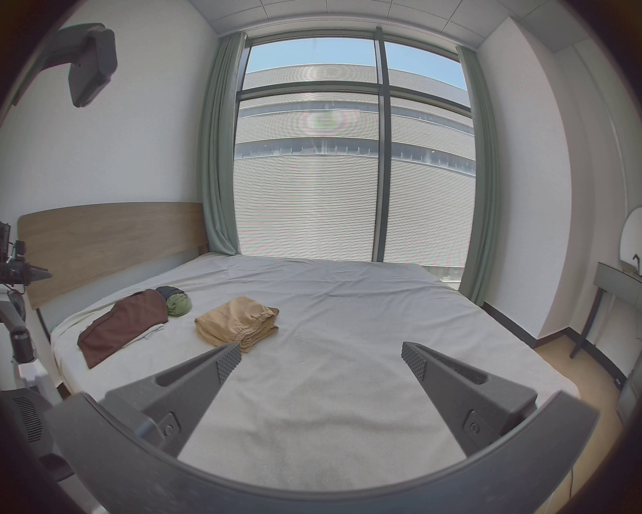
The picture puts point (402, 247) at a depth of 4.8 ft.
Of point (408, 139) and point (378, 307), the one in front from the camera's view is point (378, 307).
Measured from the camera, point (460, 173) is 4.1 ft away.
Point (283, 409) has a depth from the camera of 0.9 ft.
